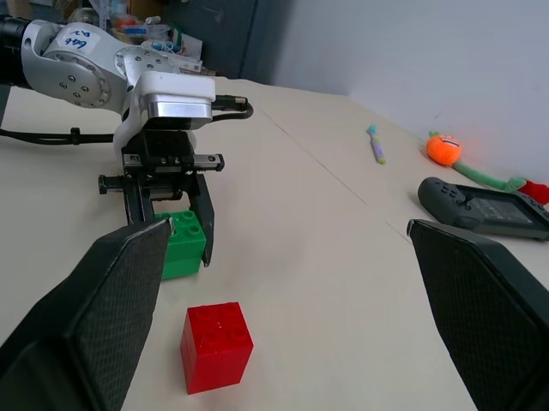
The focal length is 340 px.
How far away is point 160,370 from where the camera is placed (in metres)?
0.20

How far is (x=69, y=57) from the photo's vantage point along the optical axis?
261 mm

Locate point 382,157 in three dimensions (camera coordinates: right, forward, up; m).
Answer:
(0.198, 0.599, 0.083)

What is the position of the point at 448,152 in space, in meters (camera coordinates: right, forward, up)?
(0.367, 0.695, 0.105)

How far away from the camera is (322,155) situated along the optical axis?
0.55 metres

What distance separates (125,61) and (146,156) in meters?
0.09

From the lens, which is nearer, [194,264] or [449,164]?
[194,264]

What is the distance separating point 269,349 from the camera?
0.22m

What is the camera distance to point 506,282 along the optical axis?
6.3 cm

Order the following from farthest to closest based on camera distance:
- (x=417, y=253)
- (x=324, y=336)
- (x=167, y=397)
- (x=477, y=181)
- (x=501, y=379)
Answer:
(x=477, y=181) > (x=324, y=336) > (x=167, y=397) > (x=417, y=253) > (x=501, y=379)

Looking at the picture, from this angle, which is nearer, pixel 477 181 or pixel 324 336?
pixel 324 336

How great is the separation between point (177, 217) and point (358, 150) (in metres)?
0.45

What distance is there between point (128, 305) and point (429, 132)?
0.84 metres

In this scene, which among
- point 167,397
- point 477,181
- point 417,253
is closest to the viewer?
point 417,253

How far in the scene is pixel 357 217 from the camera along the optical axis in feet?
1.34

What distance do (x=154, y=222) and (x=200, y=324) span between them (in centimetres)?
11.0

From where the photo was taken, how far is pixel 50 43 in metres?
0.27

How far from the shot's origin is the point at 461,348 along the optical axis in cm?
7.4

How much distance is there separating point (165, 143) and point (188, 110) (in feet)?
0.17

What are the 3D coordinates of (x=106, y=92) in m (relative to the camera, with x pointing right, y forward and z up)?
(-0.134, 0.278, 0.092)

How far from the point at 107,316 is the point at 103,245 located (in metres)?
0.02

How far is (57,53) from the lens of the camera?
260mm

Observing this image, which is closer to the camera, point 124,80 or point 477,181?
point 124,80
